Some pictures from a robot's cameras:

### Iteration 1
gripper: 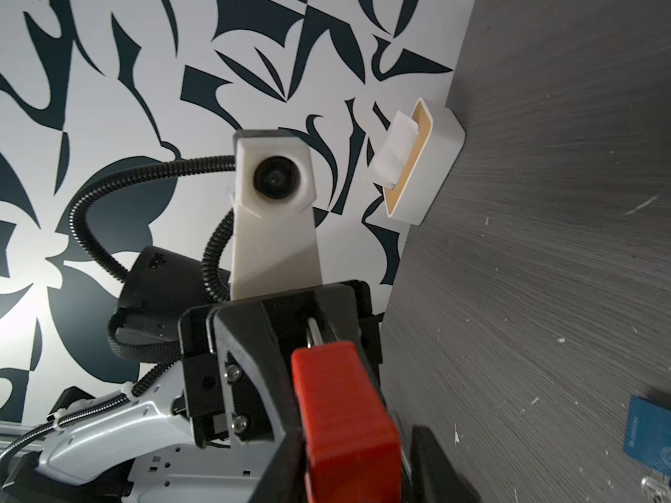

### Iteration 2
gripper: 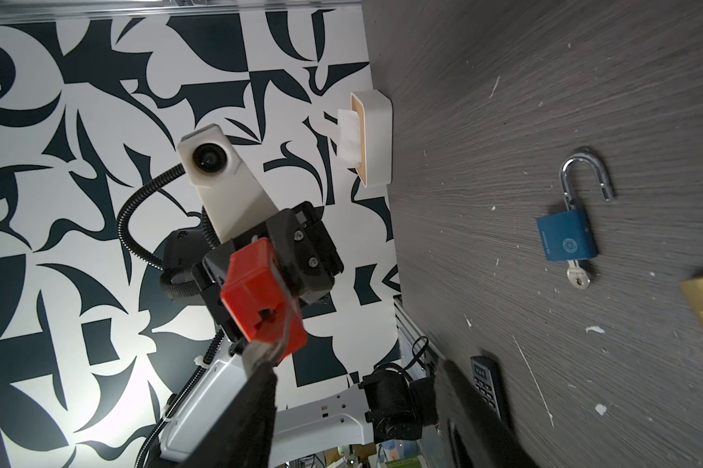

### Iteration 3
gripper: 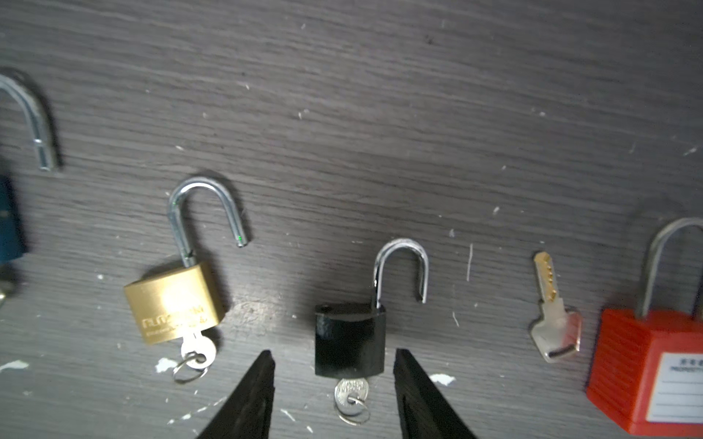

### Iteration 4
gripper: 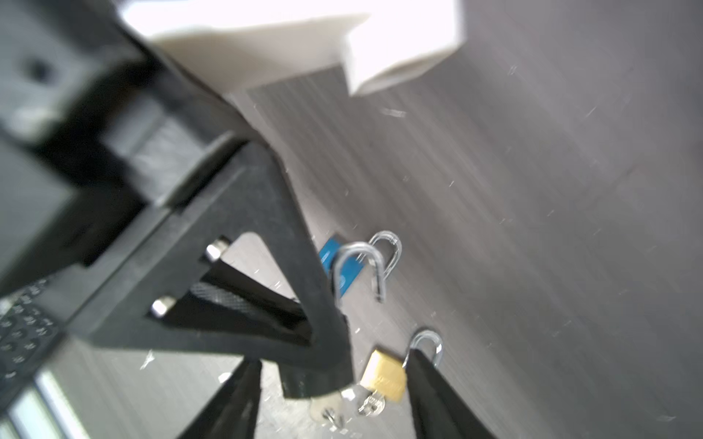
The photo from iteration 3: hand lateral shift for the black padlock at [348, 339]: right: 0.7 centimetres
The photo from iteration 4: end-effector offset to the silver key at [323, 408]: left: 0.8 centimetres, down: 13.9 centimetres, forward: 5.9 centimetres
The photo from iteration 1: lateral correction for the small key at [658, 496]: right: 17.8 centimetres
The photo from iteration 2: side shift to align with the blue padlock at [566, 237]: right: 16.0 centimetres
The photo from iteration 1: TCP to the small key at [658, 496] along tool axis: 5.6 centimetres
